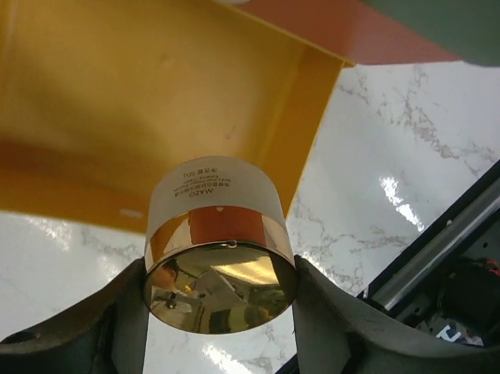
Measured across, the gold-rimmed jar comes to 5 cm.
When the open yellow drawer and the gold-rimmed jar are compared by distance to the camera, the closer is the gold-rimmed jar.
